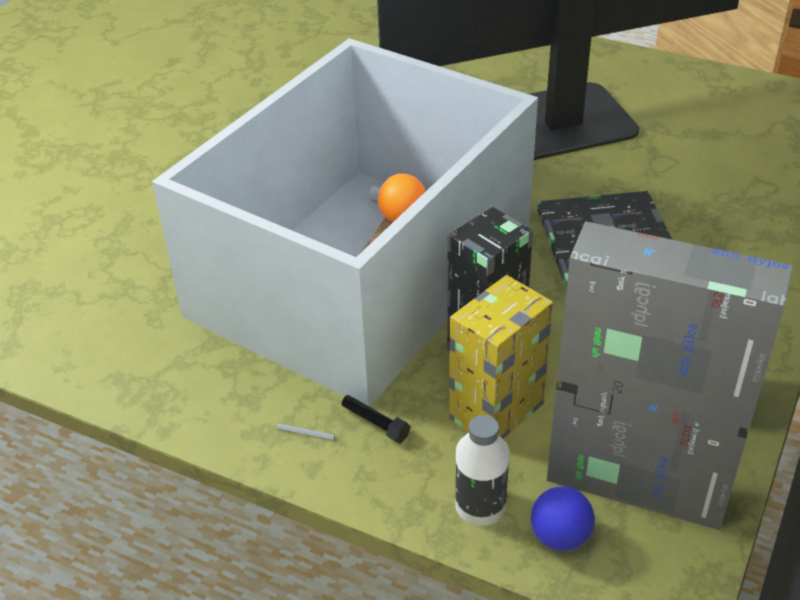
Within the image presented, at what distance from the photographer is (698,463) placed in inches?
43.45

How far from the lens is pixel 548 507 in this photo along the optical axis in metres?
1.111

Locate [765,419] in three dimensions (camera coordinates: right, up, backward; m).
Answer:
(0.429, -0.140, -1.272)

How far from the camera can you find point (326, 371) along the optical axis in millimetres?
1307

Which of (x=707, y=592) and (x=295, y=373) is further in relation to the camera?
(x=295, y=373)

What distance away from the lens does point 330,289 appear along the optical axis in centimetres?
120.5

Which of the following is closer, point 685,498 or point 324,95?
point 685,498

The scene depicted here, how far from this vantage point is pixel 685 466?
1.113m

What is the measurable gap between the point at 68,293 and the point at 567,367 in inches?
28.81

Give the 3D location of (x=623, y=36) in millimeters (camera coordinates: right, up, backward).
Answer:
(737, 869, -3572)

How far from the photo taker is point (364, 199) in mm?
1605

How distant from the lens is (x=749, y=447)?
1241 mm

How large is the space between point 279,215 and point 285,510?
1.531 ft

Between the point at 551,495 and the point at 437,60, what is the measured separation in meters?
0.738

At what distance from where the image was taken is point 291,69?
6.217ft

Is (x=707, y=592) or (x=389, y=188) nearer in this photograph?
(x=707, y=592)

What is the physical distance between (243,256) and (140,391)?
0.731 ft
